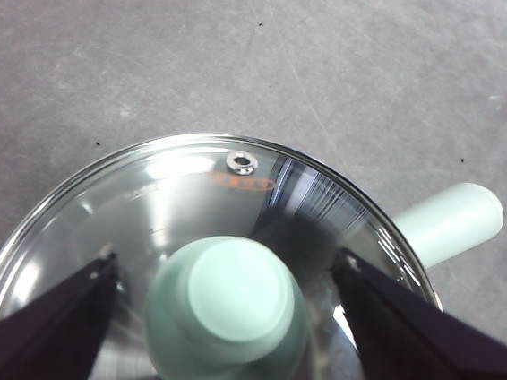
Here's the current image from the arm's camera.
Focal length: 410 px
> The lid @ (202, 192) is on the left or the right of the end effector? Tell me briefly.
Hmm, left.
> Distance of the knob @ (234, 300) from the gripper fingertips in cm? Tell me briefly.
Distance is 2.3 cm.
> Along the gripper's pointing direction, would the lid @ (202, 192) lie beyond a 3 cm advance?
Yes
